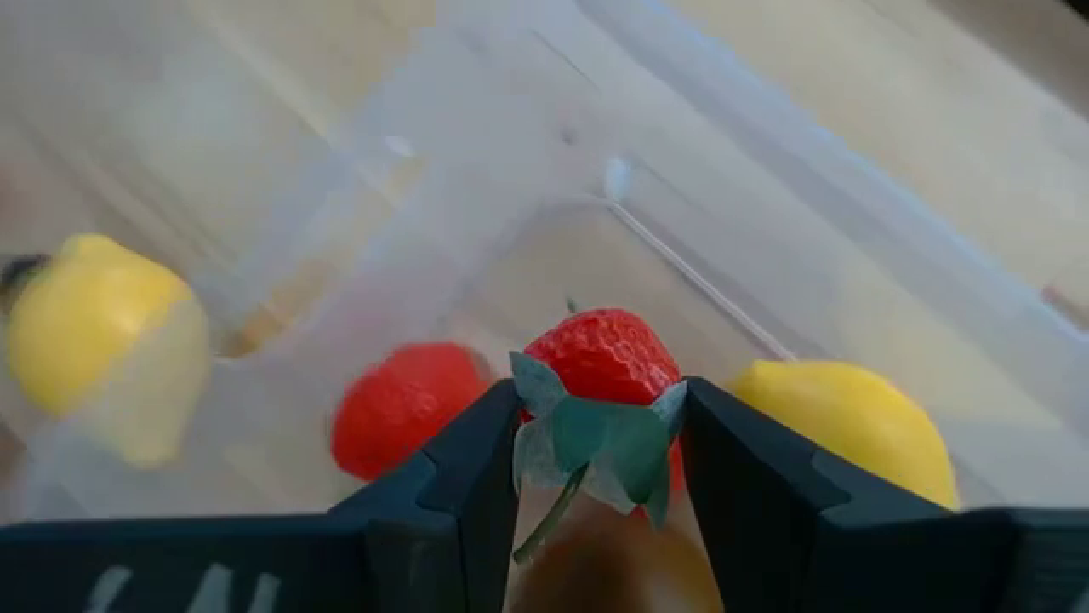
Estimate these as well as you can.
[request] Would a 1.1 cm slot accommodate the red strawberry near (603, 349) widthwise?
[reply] No.
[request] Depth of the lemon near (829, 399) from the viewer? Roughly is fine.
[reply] 12 cm.
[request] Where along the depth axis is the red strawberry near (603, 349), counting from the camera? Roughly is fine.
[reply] 10 cm.
